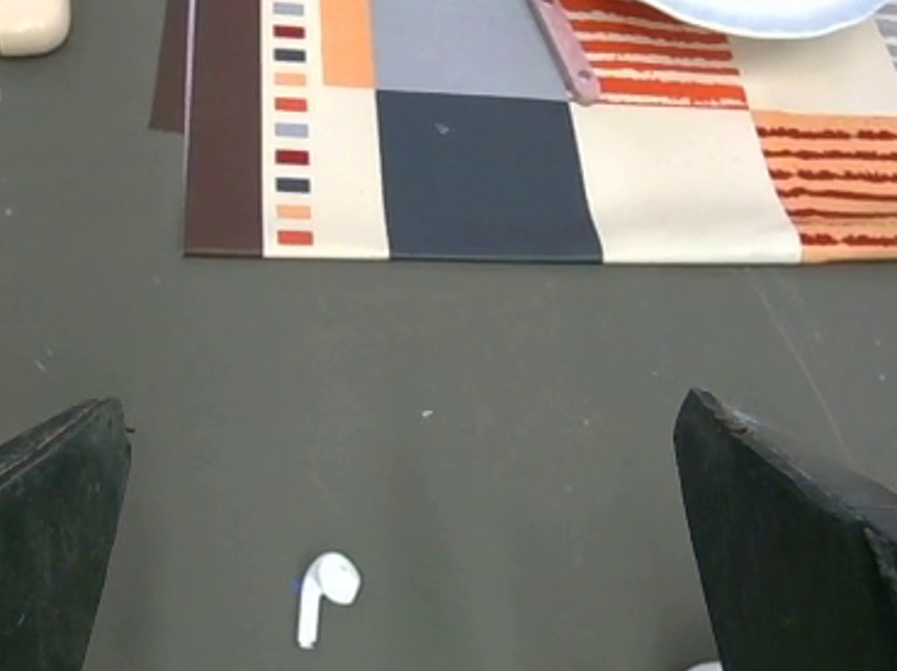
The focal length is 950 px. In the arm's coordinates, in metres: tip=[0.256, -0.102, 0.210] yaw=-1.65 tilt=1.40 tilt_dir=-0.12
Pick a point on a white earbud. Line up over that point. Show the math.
White earbud: pixel (334, 577)
Where the gripper would land: (298, 643)
Gap right in the image ≈ 0.010 m
Gap up in the image ≈ 0.020 m
Image right, in the arm's axes = (cos(yaw), sin(yaw)) = (cos(-1.65), sin(-1.65)) = (-0.079, -0.997)
Image up, in the arm's axes = (-sin(yaw), cos(yaw)) = (0.997, -0.079)
Move = gap right × image right + gap up × image up = 0.010 × (-0.079, -0.997) + 0.020 × (0.997, -0.079) = (0.019, -0.012) m
Target = tip + move = (0.256, -0.102) + (0.019, -0.012) = (0.275, -0.114) m
Distance to move = √(0.019² + (-0.012)²) = 0.022 m
Lined up already (within 0.02 m)? 0.022 ≥ 0.02, so no
